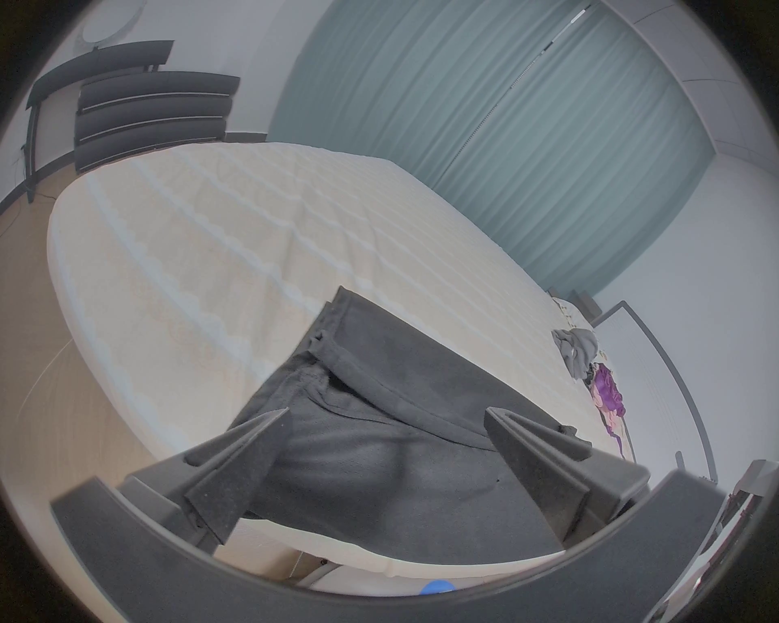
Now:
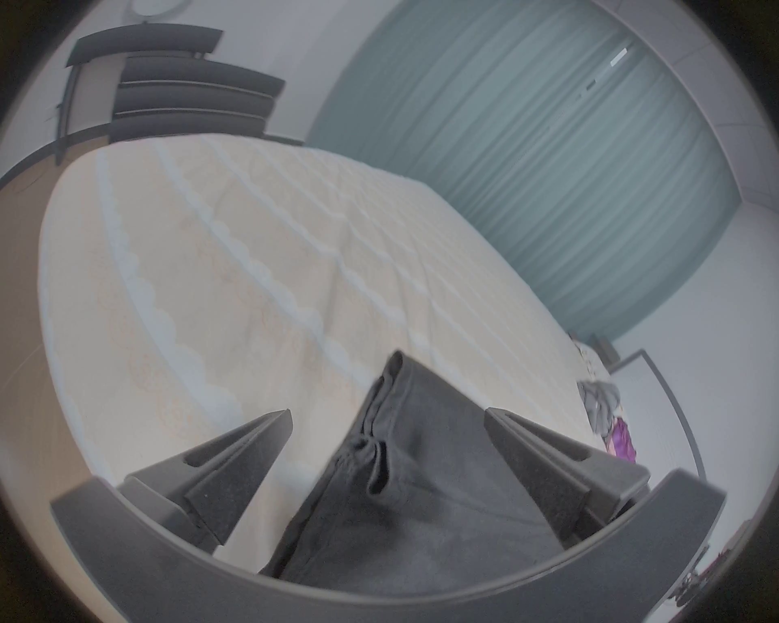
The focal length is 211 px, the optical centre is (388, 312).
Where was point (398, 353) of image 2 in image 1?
[340, 288]
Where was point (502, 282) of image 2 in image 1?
[466, 243]
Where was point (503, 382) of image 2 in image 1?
[453, 319]
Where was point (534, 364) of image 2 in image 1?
[494, 309]
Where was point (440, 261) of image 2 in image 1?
[393, 226]
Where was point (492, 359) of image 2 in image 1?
[442, 301]
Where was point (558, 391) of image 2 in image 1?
[525, 334]
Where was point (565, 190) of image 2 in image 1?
[530, 152]
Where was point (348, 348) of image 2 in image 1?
[301, 288]
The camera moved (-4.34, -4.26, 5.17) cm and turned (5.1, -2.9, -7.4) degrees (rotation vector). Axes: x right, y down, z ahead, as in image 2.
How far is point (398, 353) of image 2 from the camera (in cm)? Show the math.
In image 1: (340, 288)
Lens distortion: small
With the camera's turn undone = (340, 288) rotated by (-5.1, 2.9, 7.4) degrees = (354, 302)
Disparity in y = 302 - 353 = -51 px
Pixels from centre = 302 - 312 = -10 px
Depth = (focal length * move down - pixels from centre * move ahead) / disparity = (211 * (-4.26) - (-10) * 5.17) / (-51) = (-898.86 - (-51.7)) / (-51) = -847.16 / (-51) = 16.6 cm
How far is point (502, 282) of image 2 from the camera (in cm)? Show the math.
In image 1: (466, 243)
Lens distortion: too large to triangulate
Estimated depth ≈ 63.2 cm
